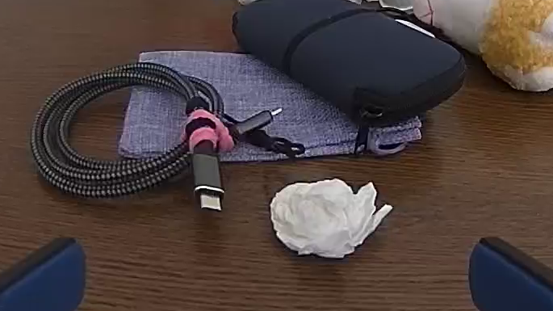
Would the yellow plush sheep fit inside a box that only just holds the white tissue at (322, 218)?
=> no
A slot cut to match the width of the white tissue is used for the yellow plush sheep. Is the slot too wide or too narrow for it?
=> too narrow
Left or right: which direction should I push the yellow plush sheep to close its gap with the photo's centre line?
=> left
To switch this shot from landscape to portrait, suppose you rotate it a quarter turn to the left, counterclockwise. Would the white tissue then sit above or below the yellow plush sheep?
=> below
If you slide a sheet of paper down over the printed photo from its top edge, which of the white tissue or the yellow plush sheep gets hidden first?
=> the yellow plush sheep
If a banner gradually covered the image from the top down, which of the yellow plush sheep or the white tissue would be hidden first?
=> the yellow plush sheep
